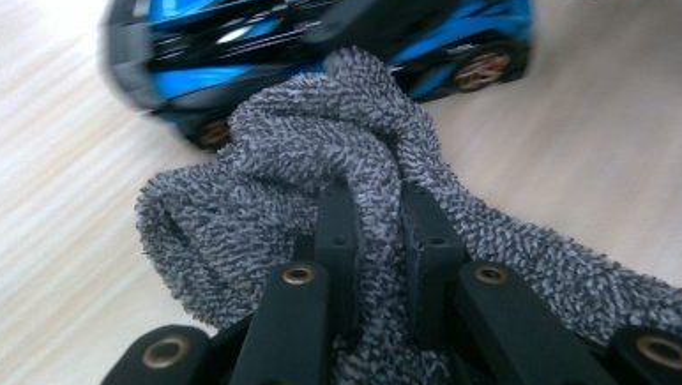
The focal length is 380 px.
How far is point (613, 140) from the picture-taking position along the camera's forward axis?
5.40 inches

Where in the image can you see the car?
[313,30]

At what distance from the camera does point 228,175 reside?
9.0 centimetres

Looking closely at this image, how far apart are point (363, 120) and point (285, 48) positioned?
0.149ft

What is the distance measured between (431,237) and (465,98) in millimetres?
90

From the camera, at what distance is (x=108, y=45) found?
124mm

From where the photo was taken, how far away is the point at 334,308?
2.93 inches

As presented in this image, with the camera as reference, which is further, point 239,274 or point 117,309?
point 117,309

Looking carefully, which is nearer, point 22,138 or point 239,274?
point 239,274

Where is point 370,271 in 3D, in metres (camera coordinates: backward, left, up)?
(-0.081, -0.006, -0.017)

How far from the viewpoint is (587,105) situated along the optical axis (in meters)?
0.143

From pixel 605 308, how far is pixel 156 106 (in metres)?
0.126

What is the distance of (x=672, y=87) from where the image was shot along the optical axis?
0.145m

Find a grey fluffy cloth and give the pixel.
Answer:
(313, 156)

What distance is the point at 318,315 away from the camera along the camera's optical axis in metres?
0.061

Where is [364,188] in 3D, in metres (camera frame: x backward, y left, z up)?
(-0.089, -0.005, 0.001)

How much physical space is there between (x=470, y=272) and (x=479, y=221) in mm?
24

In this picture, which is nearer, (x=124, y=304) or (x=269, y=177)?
(x=269, y=177)

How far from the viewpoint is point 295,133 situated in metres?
0.092
